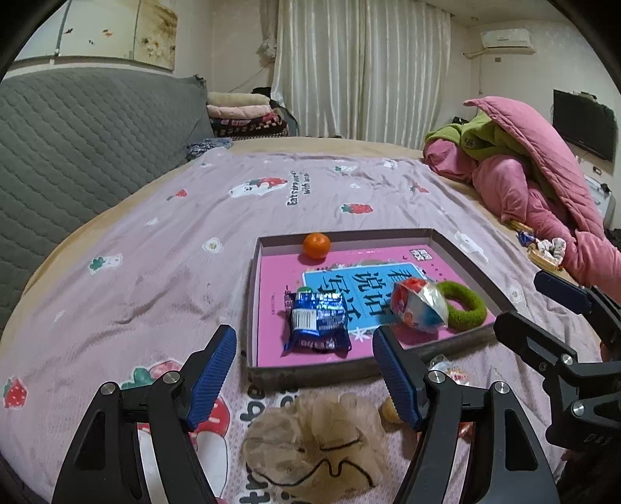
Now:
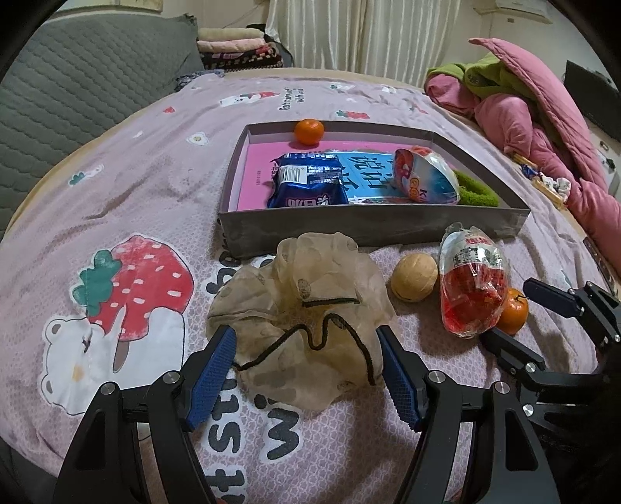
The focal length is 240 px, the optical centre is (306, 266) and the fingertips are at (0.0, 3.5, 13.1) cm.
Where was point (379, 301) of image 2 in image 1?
[373, 429]
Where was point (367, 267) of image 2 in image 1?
[365, 410]
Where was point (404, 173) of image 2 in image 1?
[400, 308]
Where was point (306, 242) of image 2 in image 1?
[320, 400]
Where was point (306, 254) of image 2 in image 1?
[321, 410]
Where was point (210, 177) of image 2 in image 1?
[229, 300]
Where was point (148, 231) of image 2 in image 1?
[180, 355]
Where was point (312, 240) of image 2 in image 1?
[324, 397]
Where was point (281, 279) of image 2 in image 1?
[302, 423]
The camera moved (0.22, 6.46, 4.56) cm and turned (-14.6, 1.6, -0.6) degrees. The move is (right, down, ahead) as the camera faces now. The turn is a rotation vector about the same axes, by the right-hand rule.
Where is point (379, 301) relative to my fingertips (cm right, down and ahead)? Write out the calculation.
Match in image 1: (373, 429)
Lens distortion: too large to triangulate
Estimated depth ≈ 11.4 cm
Right of the camera ≈ 3.6 cm
Down from the camera ≈ 1.8 cm
From the fingertips = (right, down, depth) - fingertips = (3.6, 1.8, 11.4) - (0.0, 3.5, 13.1) = (3.6, -1.7, -1.7) cm
Between the fingers? no
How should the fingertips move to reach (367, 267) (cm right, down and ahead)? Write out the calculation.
Match in image 1: (365, 410)
Lens distortion: too large to triangulate
Estimated depth ≈ 12.4 cm
Right of the camera = (x - centre x) · depth / focal length = (367 - 306) · 12.4 / 240 = 3.2 cm
Down from the camera = (y - centre y) · depth / focal length = (267 - 266) · 12.4 / 240 = 0.1 cm
From the fingertips = (right, down, depth) - fingertips = (3.2, 0.1, 12.4) - (0.0, 3.5, 13.1) = (3.2, -3.4, -0.7) cm
Between the fingers? no
